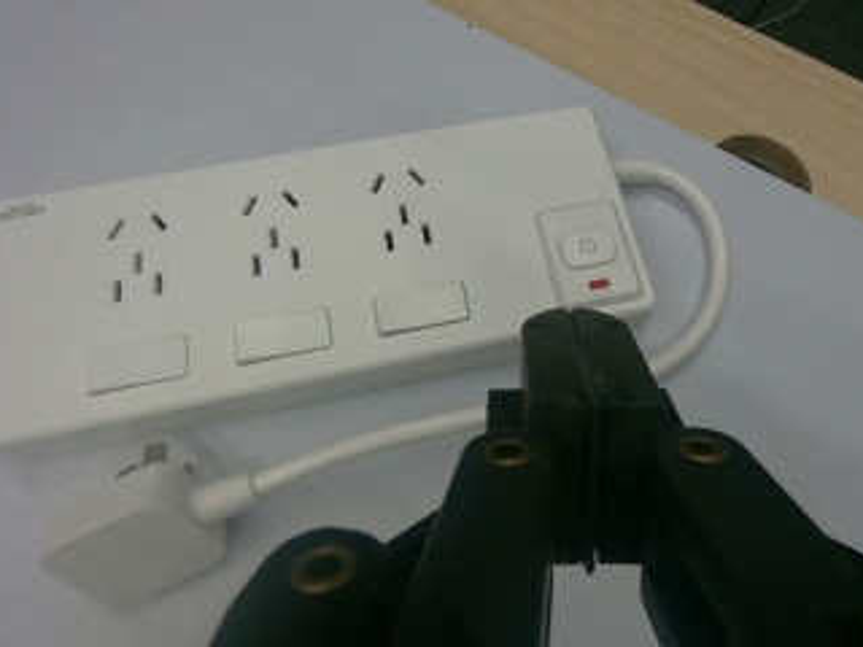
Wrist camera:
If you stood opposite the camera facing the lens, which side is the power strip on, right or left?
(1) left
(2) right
2
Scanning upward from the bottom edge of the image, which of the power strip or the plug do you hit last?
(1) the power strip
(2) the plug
1
